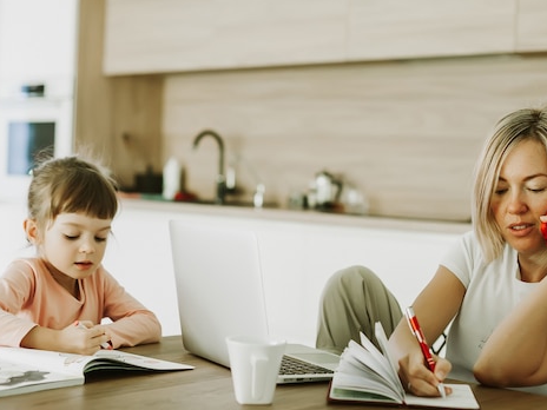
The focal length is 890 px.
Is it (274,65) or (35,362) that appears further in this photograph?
(274,65)

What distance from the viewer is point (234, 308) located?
1558 mm

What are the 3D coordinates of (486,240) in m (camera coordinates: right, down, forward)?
(0.45, 0.08, 1.88)

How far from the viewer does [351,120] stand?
4.21m

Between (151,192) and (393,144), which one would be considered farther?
(151,192)

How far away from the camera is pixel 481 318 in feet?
6.20

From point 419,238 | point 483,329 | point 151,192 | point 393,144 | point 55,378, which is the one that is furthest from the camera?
point 151,192

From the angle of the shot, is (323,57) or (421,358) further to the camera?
(323,57)

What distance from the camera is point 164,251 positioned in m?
4.19

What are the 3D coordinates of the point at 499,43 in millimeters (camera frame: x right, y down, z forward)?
(852, -611, 3339)

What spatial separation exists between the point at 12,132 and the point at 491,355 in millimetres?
3859

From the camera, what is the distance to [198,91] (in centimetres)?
486

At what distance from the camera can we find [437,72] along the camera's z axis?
3.91m

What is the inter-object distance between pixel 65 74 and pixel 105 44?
10.8 inches

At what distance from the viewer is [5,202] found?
494 centimetres

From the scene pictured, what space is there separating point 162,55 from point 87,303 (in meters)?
2.69

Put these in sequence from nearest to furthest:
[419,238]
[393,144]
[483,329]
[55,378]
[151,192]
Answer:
[55,378]
[483,329]
[419,238]
[393,144]
[151,192]

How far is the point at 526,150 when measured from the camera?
1.80 m

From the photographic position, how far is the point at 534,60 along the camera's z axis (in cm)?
360

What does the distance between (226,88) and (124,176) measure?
0.78m

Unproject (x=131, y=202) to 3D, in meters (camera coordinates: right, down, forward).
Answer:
(-0.69, -0.01, 4.33)

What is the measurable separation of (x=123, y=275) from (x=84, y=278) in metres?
2.36

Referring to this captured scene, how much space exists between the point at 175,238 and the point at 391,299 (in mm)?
672
